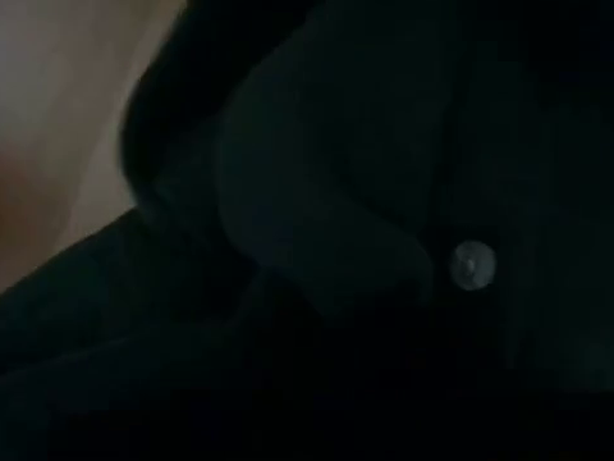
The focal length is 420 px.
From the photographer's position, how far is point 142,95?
0.139 m

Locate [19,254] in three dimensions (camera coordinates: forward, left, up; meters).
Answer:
(0.148, 0.098, -0.008)

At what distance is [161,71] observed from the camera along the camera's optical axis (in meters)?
0.139

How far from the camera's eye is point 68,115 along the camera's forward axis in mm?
144

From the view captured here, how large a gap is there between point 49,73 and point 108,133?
2.6cm

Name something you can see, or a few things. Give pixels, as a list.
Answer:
- small button (472,264)

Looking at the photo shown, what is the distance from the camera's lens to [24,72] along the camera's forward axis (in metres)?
0.142

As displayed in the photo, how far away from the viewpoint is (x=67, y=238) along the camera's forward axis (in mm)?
148

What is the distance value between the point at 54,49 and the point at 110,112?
26 mm

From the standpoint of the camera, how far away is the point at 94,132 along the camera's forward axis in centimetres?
14.5

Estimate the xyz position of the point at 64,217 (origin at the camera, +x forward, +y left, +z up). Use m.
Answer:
(0.147, 0.083, 0.005)

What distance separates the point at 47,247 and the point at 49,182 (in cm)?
2.2

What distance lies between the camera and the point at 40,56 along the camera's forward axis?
0.467 ft

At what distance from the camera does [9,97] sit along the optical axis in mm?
143
